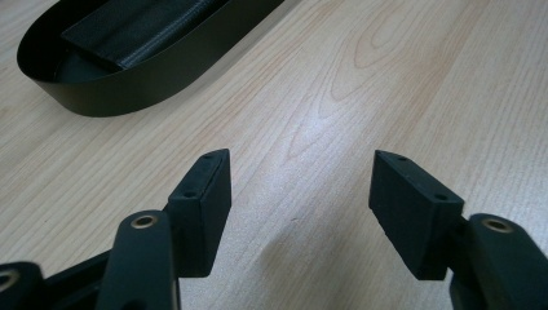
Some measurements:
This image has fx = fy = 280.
Question: Tell me how far into the scene the spot at pixel (22,284) sits, measured from the camera. No need to be exact.
Answer: approx. 5 cm

Question: Next, the distance between the spot at pixel (106,156) and the spot at pixel (337,158). No need to be exact.
Answer: approx. 14 cm

Question: What is the distance between the camera and the spot at pixel (526,289)? No need to be exact.
Answer: approx. 5 cm

Question: Can you tell how far the spot at pixel (25,221) is from the camera? No need to be exact.
Answer: approx. 15 cm

Question: Estimate the distance between the camera and the spot at pixel (337,158). No need to be exact.
Answer: approx. 14 cm

Question: Can you tell if the spot at pixel (418,230) is more than 20 cm away from the camera? Reply YES or NO.
Answer: NO

